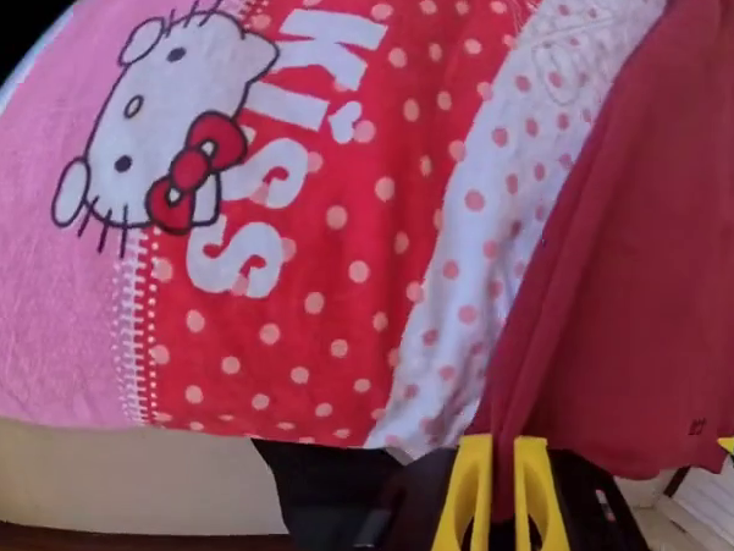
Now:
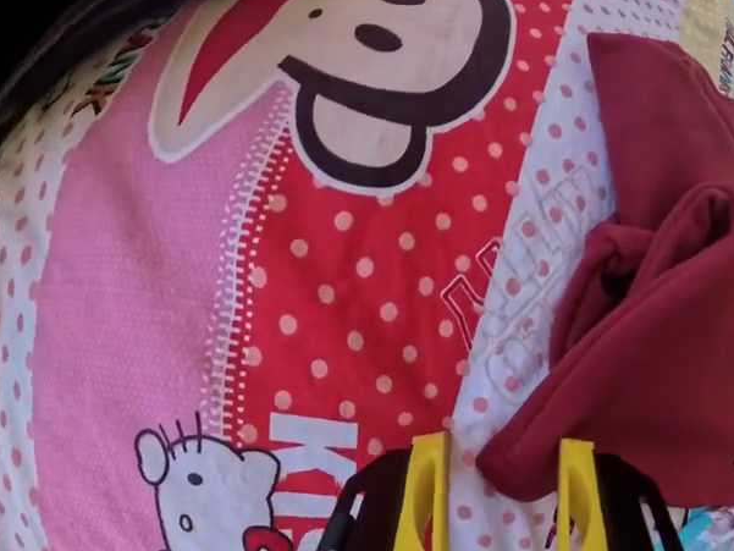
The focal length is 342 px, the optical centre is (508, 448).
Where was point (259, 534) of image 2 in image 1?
[216, 131]
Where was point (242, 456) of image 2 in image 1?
[247, 40]
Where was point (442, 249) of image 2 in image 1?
out of view
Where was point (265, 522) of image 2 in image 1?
[232, 115]
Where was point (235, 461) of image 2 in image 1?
[236, 43]
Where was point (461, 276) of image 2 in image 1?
out of view
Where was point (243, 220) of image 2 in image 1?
moved
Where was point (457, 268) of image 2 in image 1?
out of view
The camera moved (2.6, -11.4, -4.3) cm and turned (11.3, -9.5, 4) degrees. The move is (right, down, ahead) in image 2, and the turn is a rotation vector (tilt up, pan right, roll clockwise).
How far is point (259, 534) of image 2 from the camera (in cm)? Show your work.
In image 1: (216, 131)
Lens distortion: too large to triangulate
Depth by eye ≈ 12.4 cm
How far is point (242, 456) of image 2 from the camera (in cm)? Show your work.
In image 1: (247, 40)
Lens distortion: too large to triangulate
Depth by eye ≈ 11.3 cm
